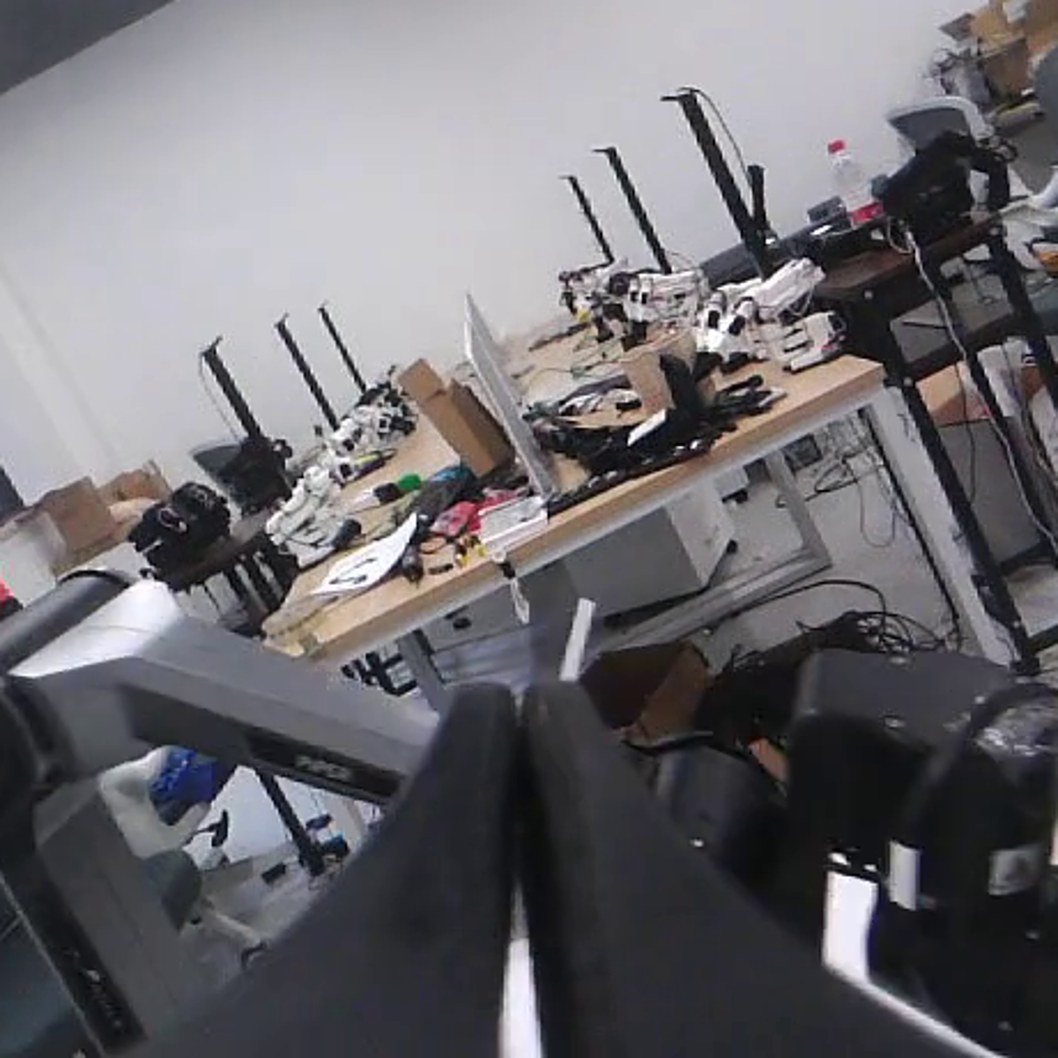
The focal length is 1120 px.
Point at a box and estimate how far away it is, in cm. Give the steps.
Position in the image: (451, 408)
Edges: (414, 364), (501, 466)
Span in the image = sqrt((501 - 414)^2 + (466 - 364)^2) = 134 px
Real span: about 28.2 cm
Distance from the camera = focal length * real span / span in the image = 1120 * 28.2 / 134 = 235.7 cm
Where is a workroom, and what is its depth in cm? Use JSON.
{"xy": [507, 504], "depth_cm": 210.0}
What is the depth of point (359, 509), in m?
2.88
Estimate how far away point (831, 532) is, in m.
3.33
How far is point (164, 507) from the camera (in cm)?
284.8
